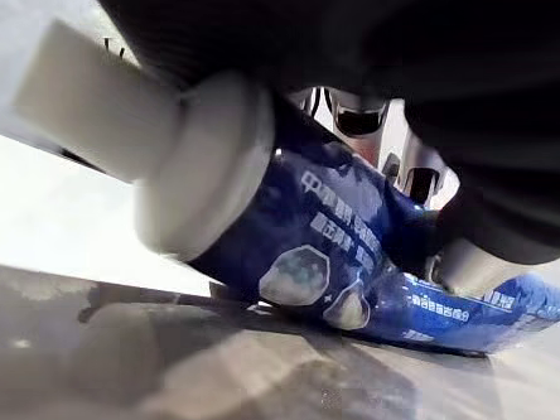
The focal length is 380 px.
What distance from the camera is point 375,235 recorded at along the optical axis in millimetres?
97

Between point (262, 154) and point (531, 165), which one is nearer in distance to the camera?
point (531, 165)

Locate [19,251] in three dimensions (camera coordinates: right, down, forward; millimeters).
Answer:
(-121, 21, 194)

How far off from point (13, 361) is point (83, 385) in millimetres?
23

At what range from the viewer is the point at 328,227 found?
0.286ft

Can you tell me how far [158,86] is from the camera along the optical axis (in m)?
0.08

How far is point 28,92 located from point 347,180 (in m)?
0.07

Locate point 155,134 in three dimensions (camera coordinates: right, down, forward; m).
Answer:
(-0.024, -0.014, 0.081)

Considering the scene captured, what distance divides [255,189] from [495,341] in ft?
0.49

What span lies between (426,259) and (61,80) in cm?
9.7

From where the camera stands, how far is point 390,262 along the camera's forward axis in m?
0.11

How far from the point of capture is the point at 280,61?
6.8 centimetres

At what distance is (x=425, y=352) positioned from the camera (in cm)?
16.8

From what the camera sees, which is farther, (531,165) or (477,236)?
(477,236)

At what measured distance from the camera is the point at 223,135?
0.258 feet

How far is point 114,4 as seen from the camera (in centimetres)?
6.9

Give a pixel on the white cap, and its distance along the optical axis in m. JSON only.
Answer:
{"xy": [109, 101], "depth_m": 0.079}

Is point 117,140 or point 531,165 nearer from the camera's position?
point 531,165
